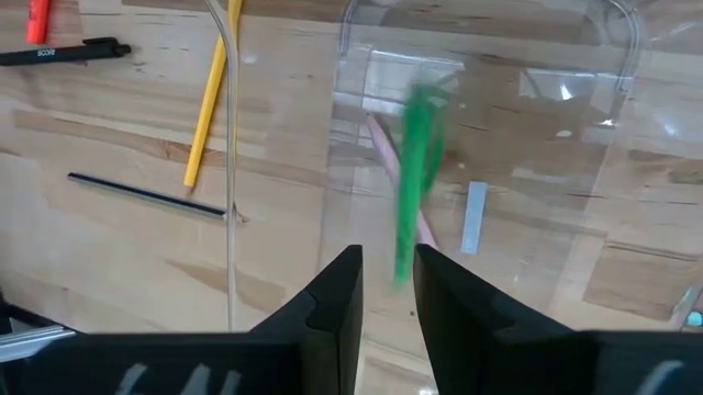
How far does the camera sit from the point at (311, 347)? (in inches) Its depth is about 1.6 inches.
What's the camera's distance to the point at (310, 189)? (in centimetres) Somewhere near 23.5 centimetres.
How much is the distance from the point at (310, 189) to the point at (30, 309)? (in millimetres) That's roughly 392 millimetres.
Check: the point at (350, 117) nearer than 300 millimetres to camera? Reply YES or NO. YES
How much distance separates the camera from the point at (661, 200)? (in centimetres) Maybe 18.0 centimetres.
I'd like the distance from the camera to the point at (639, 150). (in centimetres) The camera is 17.6 centimetres from the point at (639, 150).
